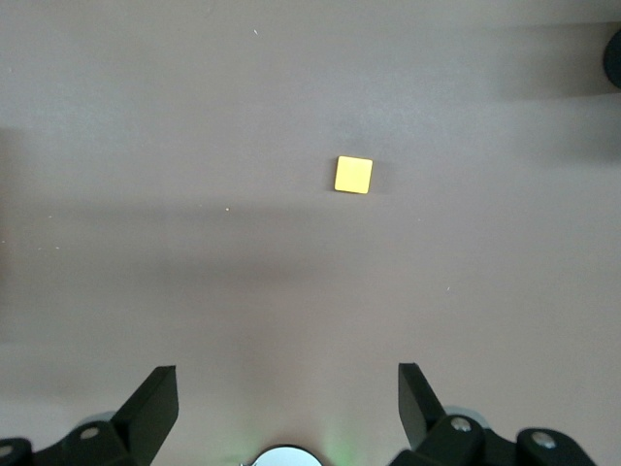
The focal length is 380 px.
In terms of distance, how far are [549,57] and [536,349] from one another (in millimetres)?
472

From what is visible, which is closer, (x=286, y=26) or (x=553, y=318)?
(x=286, y=26)

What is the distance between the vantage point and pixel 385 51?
0.56 metres

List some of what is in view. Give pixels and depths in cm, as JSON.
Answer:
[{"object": "block", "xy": [353, 175], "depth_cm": 55.9}]

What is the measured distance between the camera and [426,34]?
550mm

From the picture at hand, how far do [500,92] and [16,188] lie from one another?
2.645 feet

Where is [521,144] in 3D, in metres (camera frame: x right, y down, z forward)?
(0.323, -0.140, 0.576)

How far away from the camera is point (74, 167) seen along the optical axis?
24.56 inches

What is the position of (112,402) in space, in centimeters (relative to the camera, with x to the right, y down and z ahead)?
(-39.1, 32.7, 72.4)

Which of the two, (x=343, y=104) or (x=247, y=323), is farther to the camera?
(x=247, y=323)

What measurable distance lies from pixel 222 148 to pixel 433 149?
0.33m

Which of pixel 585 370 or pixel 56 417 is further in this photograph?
pixel 56 417

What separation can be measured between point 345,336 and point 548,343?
0.35 metres

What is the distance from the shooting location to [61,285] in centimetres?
67.4

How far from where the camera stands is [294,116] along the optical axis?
587mm

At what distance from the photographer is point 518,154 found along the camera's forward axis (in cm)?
58.0

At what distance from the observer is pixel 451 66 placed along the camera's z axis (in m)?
0.56

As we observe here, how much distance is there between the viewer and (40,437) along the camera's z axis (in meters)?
0.75
